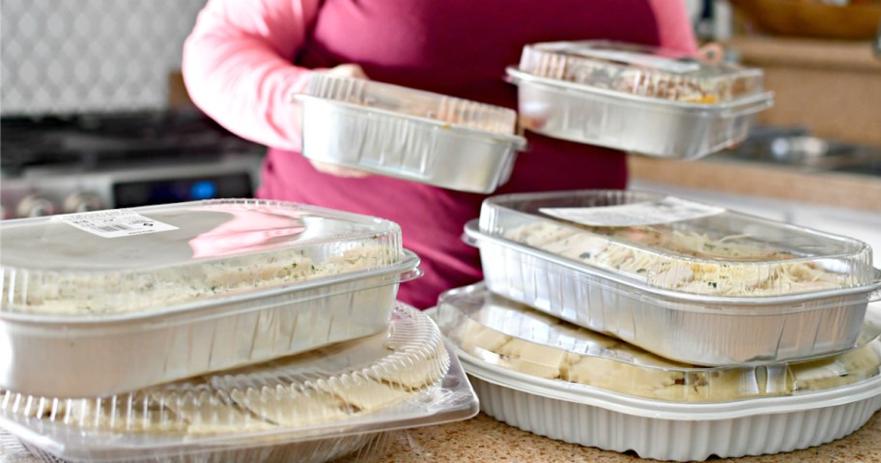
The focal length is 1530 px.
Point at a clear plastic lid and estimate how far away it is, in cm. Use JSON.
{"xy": [640, 70], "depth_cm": 116.7}
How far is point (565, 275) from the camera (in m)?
1.035
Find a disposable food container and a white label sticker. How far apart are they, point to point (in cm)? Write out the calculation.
Disposable food container: pixel (635, 97), depth ≈ 115.6 cm
White label sticker: pixel (636, 214), depth ≈ 110.5 cm
Difference in the image plane ≈ 8.9 cm
Depth difference = 115.6 - 110.5 = 5.1 cm
Straight-line distance = √(difference in the image plane² + depth difference²) = √(8.9² + 5.1²) = 10.3 cm
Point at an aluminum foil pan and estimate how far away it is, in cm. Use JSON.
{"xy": [633, 117], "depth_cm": 116.6}
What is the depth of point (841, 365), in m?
1.021
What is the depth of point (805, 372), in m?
1.007
